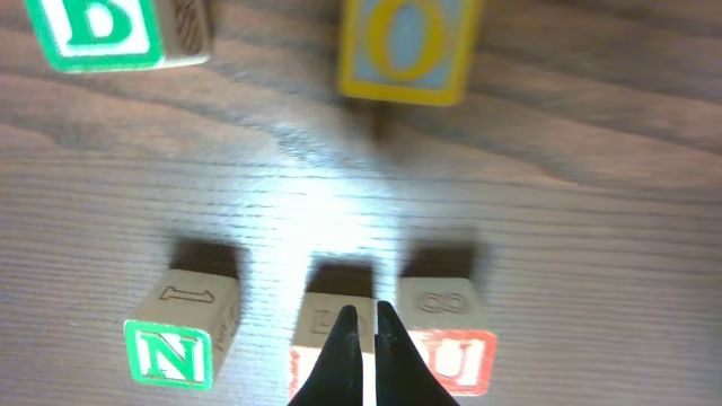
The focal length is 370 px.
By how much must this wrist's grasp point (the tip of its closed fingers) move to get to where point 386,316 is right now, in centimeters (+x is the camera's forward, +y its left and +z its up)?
(-1.2, -0.7, 0.9)

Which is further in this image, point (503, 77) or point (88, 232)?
point (88, 232)

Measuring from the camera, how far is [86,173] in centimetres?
13.3

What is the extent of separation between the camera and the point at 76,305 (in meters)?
0.158

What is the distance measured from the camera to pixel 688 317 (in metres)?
0.151

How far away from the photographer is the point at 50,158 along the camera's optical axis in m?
0.131

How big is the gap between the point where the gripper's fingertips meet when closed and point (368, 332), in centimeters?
4.4

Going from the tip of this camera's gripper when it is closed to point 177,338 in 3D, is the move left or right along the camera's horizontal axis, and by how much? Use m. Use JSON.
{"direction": "left", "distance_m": 0.061}

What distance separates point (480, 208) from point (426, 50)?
6.8 centimetres

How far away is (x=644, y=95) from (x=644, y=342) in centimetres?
10.8

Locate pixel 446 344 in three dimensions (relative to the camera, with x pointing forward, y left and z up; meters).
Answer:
(0.123, -0.030, -0.048)

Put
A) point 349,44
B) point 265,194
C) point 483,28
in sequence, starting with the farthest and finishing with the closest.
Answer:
point 265,194, point 483,28, point 349,44

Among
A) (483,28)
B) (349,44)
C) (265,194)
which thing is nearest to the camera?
(349,44)

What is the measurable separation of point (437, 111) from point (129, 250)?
131mm

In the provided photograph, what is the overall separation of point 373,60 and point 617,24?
0.263 feet

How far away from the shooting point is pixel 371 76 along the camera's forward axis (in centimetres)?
8.9

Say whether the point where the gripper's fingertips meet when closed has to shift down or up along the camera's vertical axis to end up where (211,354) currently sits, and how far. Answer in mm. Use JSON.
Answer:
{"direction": "down", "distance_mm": 19}

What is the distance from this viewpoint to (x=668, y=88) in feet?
0.380

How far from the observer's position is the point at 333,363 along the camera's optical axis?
6.6 cm

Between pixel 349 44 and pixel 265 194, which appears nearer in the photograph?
pixel 349 44

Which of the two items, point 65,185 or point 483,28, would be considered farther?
point 65,185

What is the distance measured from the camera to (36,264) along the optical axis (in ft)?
0.491

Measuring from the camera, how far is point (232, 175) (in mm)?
132

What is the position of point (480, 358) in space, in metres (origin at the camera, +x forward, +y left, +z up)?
(0.124, -0.042, -0.053)

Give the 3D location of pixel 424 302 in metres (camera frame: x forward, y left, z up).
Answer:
(0.135, -0.025, -0.038)

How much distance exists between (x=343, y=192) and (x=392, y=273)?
0.130 feet

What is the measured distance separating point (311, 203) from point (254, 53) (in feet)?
0.177
